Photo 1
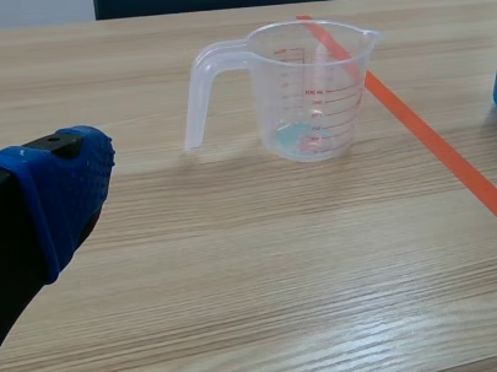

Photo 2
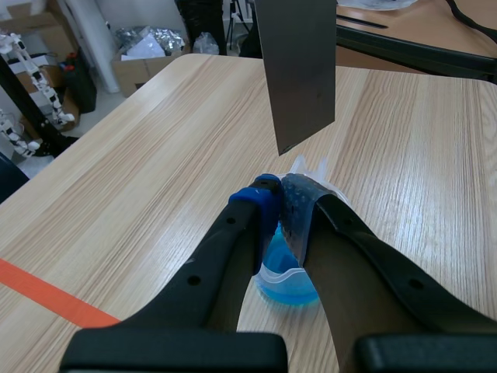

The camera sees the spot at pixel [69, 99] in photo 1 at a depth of 46.3 cm.
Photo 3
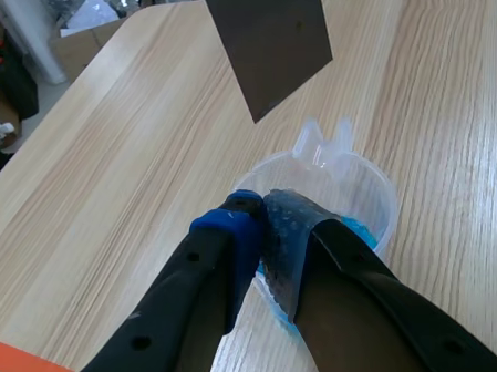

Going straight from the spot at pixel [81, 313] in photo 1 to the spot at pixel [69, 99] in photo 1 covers 26.7 cm.
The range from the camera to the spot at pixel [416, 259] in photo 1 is 28.6 cm.
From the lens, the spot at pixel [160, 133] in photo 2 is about 48.6 cm away.
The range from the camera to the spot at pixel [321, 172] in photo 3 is 27.7 cm.
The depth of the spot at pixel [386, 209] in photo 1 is 32.3 cm.
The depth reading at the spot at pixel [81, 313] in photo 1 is 25.9 cm.
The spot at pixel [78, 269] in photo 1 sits 28.5 cm from the camera.
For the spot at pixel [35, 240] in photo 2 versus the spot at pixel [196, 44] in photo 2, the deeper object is the spot at pixel [196, 44] in photo 2.
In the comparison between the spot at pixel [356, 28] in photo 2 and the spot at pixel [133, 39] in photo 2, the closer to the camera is the spot at pixel [356, 28] in photo 2.
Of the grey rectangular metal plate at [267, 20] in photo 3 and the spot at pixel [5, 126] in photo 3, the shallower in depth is the grey rectangular metal plate at [267, 20] in photo 3.
